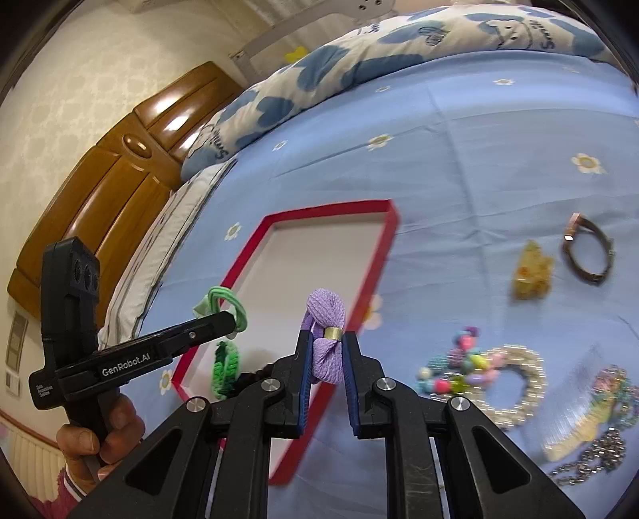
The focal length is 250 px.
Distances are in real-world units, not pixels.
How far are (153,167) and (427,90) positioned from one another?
3.710 feet

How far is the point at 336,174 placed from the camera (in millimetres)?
370

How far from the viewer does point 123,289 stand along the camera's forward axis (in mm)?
581

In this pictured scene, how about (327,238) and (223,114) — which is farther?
(223,114)

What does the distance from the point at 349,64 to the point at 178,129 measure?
94.3 cm

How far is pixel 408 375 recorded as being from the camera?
6.41 inches

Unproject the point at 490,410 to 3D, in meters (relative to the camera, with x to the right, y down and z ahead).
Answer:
(0.104, 0.085, 0.110)

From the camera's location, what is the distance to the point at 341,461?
14.4 cm

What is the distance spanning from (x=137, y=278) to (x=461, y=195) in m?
0.74

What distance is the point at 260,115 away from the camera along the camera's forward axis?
0.71 meters

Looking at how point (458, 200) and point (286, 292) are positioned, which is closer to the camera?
point (458, 200)

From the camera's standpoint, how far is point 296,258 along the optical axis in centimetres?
31.0

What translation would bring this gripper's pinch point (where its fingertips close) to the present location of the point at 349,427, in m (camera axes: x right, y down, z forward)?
(0.018, 0.079, 0.031)

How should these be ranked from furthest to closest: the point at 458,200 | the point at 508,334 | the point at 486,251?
the point at 458,200, the point at 486,251, the point at 508,334

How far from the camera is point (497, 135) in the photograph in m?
0.23

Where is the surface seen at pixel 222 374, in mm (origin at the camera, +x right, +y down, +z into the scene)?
(-116, 113, 246)

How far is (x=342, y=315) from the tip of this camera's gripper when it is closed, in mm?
17

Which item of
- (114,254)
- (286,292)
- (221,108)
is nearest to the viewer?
(286,292)

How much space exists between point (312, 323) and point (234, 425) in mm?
80

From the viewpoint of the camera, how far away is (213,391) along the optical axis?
22.9 cm

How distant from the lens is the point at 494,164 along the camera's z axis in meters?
0.22

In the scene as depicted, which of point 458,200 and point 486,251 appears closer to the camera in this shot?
point 486,251

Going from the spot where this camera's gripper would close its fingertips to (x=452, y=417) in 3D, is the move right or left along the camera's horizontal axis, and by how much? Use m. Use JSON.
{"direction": "right", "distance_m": 0.038}

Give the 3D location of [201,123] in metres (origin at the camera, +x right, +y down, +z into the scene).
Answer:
(-0.688, -0.844, 1.061)

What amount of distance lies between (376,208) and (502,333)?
18.1 cm

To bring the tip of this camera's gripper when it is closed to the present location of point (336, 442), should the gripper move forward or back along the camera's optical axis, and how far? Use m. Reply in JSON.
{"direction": "forward", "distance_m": 0.027}

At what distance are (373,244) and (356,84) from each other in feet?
2.21
